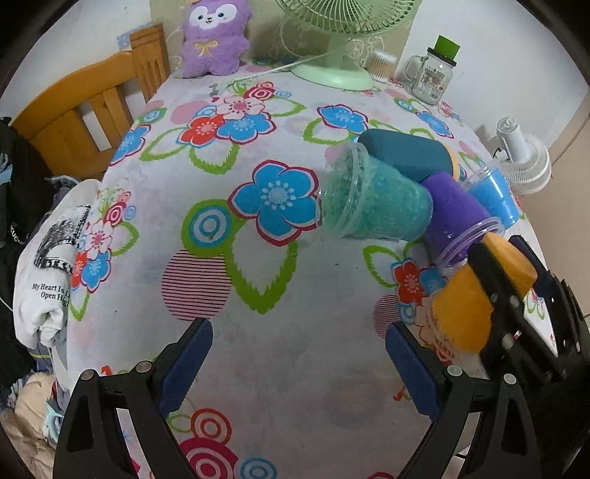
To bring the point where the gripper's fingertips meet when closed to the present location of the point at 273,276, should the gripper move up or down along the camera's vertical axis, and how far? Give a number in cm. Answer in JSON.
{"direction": "up", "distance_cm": 2.0}

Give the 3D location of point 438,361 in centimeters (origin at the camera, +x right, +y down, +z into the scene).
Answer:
(5.8, 4.3, 7.2)

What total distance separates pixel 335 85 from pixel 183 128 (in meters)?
0.275

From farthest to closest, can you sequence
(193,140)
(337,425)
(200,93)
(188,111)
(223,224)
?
(200,93) > (188,111) > (193,140) > (223,224) > (337,425)

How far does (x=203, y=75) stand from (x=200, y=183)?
32.6cm

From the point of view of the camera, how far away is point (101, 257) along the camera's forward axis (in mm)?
154

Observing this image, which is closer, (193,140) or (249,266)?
(249,266)

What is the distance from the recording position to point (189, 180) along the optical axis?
199 millimetres

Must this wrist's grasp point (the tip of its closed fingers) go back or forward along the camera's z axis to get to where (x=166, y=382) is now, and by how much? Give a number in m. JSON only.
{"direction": "back", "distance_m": 0.068}

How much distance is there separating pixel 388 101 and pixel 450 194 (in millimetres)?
300

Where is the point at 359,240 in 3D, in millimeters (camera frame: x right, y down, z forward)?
(54, -14, 191)

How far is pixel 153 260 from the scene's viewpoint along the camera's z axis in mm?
162

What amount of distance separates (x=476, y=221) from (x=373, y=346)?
0.127m

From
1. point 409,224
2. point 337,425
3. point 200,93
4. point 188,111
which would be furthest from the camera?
point 200,93

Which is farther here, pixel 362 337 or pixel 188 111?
pixel 188 111

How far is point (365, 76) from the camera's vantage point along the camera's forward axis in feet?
1.110

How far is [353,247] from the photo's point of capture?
0.617 ft

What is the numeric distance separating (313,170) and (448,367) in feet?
0.678

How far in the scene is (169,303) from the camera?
0.491 feet

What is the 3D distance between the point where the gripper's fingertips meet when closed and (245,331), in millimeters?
45

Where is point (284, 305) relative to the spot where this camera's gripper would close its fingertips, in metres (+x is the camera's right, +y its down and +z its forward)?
(-0.009, 0.001, 0.031)

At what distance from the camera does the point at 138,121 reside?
0.239 metres

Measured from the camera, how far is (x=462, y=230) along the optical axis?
0.141m

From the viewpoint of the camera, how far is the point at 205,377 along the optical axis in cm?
13.3

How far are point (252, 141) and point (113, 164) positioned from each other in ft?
0.618

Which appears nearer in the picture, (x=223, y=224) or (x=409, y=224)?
(x=409, y=224)

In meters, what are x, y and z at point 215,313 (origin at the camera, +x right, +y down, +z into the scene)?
(-0.059, 0.041, 0.153)
